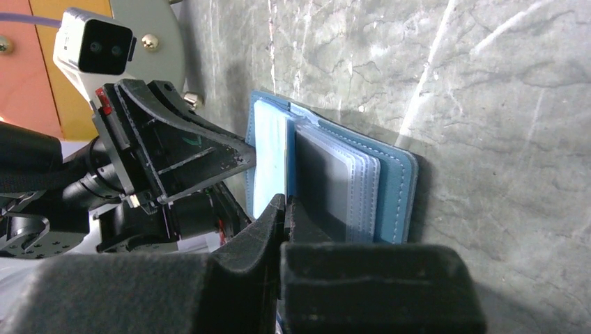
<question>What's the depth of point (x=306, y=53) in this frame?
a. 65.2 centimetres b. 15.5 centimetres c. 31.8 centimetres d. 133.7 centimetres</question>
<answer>b. 15.5 centimetres</answer>
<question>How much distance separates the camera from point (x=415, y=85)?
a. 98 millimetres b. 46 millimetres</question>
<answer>a. 98 millimetres</answer>
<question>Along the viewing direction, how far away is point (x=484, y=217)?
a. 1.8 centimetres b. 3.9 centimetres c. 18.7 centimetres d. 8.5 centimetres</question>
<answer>d. 8.5 centimetres</answer>
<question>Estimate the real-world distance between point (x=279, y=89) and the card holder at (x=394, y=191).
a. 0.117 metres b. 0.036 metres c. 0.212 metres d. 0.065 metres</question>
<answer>a. 0.117 metres</answer>
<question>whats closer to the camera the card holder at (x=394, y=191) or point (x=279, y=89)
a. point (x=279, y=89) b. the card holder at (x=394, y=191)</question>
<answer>b. the card holder at (x=394, y=191)</answer>
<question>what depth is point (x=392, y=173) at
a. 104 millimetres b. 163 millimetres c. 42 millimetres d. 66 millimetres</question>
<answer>a. 104 millimetres</answer>
